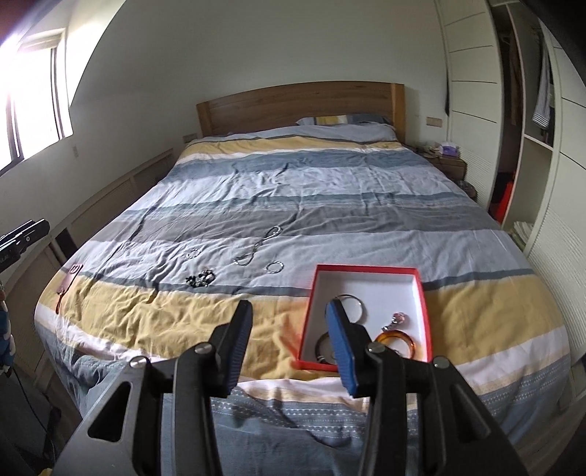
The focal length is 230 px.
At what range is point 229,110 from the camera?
1701 mm

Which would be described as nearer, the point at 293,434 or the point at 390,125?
the point at 293,434

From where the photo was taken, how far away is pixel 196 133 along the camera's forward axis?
190.2cm

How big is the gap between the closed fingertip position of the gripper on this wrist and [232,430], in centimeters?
21.5

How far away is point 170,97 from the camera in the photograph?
64.73 inches

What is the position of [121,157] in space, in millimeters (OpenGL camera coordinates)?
(-1397, 742, -1378)

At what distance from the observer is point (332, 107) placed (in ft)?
5.197

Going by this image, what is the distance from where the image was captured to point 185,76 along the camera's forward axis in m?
1.515

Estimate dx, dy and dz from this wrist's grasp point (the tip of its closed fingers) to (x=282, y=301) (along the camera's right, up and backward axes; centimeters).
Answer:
(-1.4, -6.8, -29.7)

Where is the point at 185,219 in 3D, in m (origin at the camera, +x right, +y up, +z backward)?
(-0.382, 0.101, -0.757)

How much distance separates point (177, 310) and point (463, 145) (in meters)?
2.182

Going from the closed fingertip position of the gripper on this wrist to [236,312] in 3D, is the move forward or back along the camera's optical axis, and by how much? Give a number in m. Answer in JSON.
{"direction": "back", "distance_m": 0.023}

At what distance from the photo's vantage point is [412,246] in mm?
492

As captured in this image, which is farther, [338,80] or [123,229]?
[338,80]

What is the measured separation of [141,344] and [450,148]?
223.8 centimetres

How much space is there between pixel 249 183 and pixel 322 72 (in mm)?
1346

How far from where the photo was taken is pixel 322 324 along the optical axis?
0.376 m

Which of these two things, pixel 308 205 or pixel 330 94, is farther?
pixel 330 94

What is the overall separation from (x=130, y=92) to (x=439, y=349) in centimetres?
248.9

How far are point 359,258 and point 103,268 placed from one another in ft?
2.526

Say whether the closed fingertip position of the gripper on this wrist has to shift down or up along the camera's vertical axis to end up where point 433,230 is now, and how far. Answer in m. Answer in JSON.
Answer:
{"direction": "up", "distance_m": 0.081}

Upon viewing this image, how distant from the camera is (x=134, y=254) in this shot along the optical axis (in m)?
0.615

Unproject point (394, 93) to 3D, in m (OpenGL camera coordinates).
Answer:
(0.872, 1.277, -1.398)

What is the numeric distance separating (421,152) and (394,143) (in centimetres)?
38.6

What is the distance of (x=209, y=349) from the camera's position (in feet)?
0.244

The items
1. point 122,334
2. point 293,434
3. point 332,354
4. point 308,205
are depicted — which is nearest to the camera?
point 293,434

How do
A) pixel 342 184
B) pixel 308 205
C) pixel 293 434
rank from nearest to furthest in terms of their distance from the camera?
pixel 293 434, pixel 308 205, pixel 342 184
